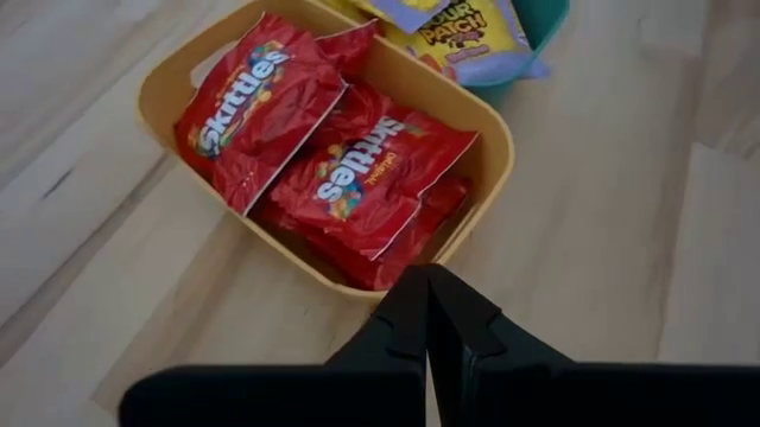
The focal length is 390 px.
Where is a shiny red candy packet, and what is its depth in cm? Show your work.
Location: (270, 90)
Edges: (201, 175), (312, 39)
Span in pixels = sqrt((312 - 201)**2 + (175 - 39)**2) = 176 px
Real span ~ 7.9 cm
Distance = focal length * real span / span in pixels = 390 * 7.9 / 176 = 17.5 cm
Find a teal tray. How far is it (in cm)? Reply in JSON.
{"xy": [539, 21], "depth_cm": 23.7}
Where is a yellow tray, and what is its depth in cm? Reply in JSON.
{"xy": [397, 75], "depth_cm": 18.4}
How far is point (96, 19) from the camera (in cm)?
26.2
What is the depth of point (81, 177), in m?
0.212
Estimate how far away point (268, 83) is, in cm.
16.7
